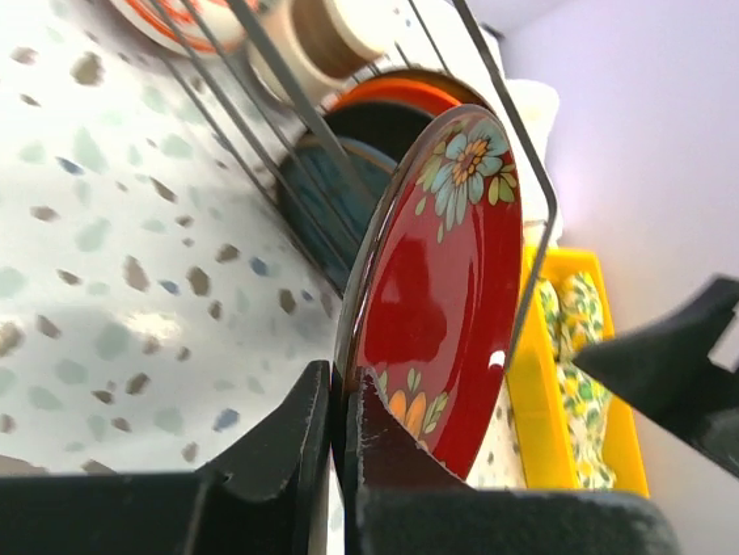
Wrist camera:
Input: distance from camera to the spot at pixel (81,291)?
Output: Approximately 272 millimetres.
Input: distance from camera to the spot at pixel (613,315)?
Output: Approximately 745 millimetres.
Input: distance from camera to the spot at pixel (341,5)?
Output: Approximately 322 millimetres.
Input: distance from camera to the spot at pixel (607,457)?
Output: Approximately 718 millimetres.
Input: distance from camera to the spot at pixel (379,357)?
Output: Approximately 171 millimetres.
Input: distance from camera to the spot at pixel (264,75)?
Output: Approximately 366 millimetres.
